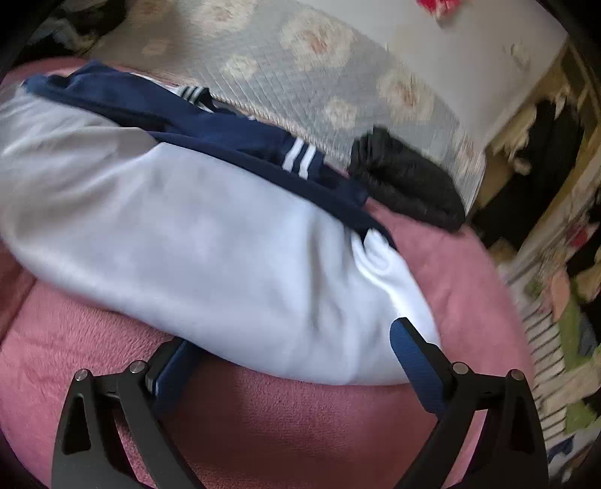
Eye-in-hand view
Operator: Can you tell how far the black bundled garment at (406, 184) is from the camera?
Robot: 41.1 cm
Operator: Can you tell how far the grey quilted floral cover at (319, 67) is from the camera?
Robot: 45.4 cm
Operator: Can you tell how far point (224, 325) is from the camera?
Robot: 9.9 cm
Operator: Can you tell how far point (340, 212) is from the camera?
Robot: 19.7 cm
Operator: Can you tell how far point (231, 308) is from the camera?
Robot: 10.5 cm
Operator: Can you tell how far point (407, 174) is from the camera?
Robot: 39.9 cm
